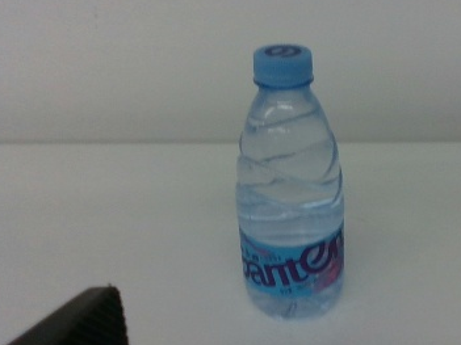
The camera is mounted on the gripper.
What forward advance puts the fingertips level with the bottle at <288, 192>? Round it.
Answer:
about 19 centimetres
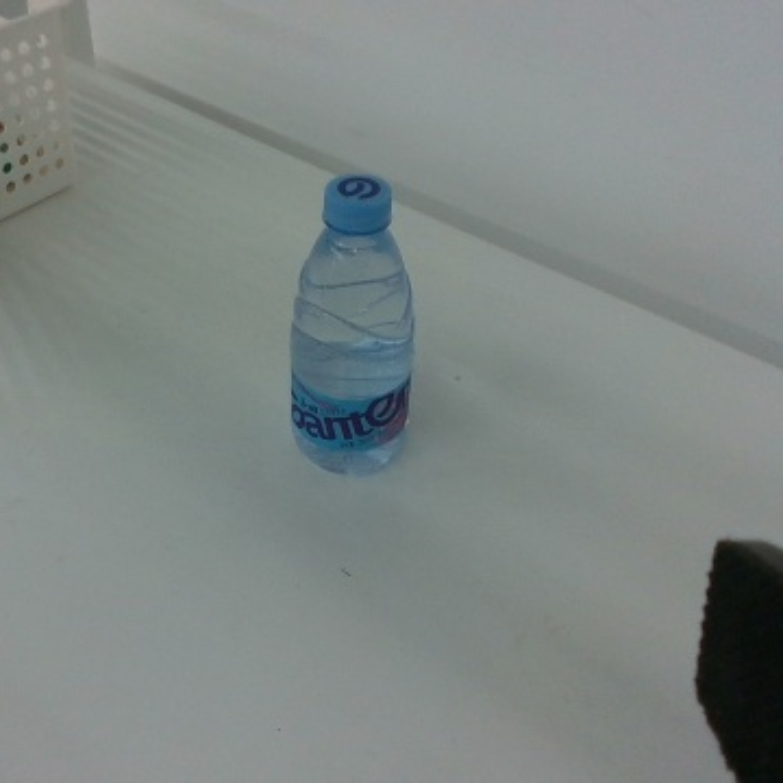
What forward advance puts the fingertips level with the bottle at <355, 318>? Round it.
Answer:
about 36 centimetres
